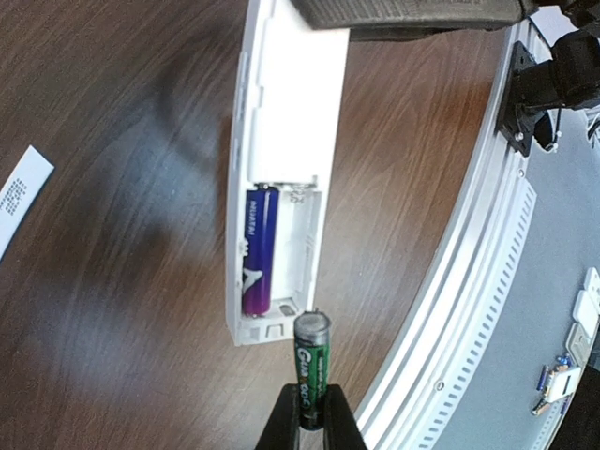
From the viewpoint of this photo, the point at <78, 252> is 17.9 cm away.
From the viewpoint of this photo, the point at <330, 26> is 7.5 cm away.
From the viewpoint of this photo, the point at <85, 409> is 17.5 cm away.
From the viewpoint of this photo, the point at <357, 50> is 25.6 cm away.
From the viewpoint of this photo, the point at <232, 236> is 9.7 cm away.
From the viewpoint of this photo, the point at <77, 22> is 16.7 cm away.
